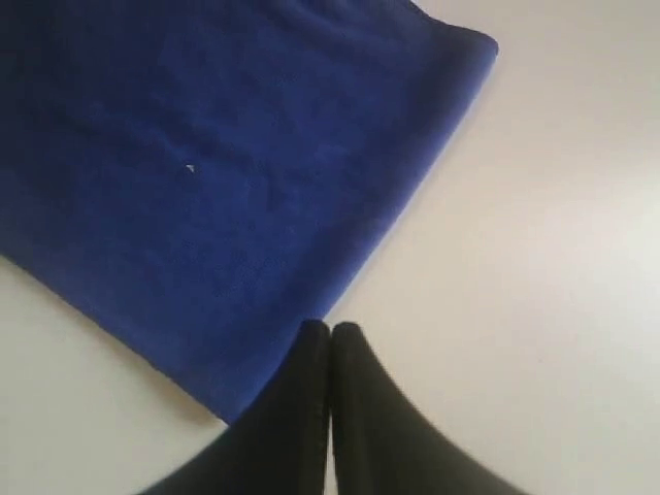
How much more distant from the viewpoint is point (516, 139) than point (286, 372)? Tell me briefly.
Around 270 mm, I think.
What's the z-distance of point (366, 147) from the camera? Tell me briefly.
About 328 mm.
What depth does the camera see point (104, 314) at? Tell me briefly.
Looks like 284 mm.
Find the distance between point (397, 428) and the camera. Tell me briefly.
That's 75 mm.
